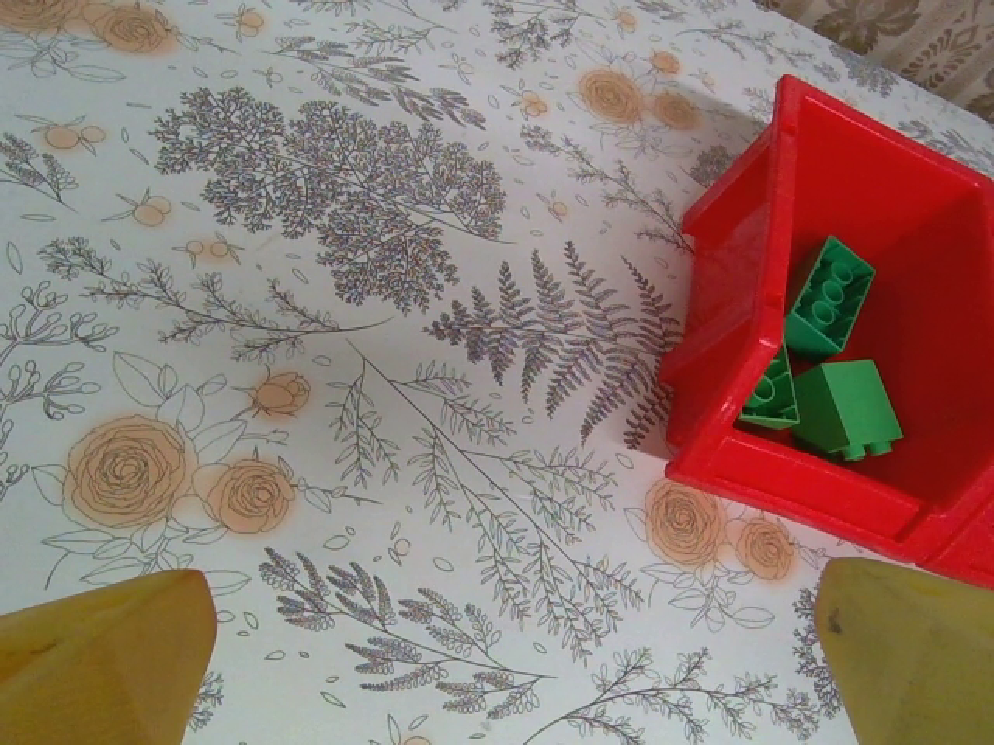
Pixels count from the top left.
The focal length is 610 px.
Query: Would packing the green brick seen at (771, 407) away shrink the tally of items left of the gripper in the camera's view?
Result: no
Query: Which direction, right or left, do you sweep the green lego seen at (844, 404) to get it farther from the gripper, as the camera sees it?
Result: right
